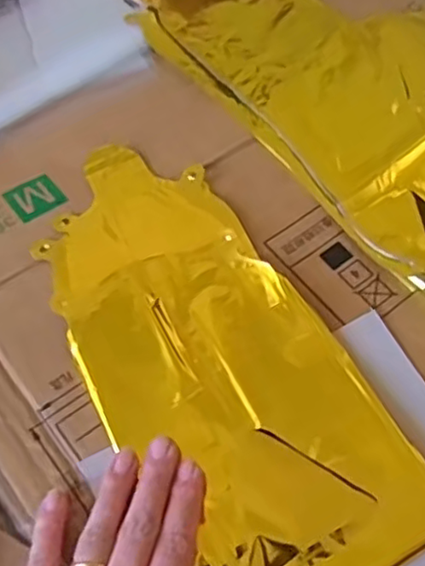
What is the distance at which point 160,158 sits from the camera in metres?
0.458

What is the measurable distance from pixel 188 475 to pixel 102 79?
1.075 ft

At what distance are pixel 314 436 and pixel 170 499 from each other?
84 millimetres

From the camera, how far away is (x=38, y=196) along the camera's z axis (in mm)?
446

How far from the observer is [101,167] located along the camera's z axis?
45.2 centimetres

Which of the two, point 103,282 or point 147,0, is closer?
point 103,282

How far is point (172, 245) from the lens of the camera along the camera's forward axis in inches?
16.27

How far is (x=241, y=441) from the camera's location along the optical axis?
0.348 m

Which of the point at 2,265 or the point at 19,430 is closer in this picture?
the point at 19,430

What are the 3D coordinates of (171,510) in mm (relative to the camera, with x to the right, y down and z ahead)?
(-20, 113, 319)

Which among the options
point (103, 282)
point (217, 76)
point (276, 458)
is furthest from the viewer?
point (217, 76)

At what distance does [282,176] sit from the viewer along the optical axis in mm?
447

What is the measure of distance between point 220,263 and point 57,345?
4.34 inches

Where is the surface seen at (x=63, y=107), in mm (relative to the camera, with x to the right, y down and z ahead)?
(-114, -135, 497)

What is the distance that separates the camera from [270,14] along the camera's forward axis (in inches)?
21.82

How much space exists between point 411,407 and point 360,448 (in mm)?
42

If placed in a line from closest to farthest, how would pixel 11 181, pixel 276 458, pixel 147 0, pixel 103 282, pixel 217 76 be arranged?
pixel 276 458, pixel 103 282, pixel 11 181, pixel 217 76, pixel 147 0

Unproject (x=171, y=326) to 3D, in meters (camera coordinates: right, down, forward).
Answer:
(-0.024, 0.026, 0.384)

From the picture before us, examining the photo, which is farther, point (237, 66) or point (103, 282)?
point (237, 66)

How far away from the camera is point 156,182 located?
1.458 ft

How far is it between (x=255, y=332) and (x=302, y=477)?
0.293ft

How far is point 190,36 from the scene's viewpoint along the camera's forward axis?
53.3cm

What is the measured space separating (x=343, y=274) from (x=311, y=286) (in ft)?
0.079
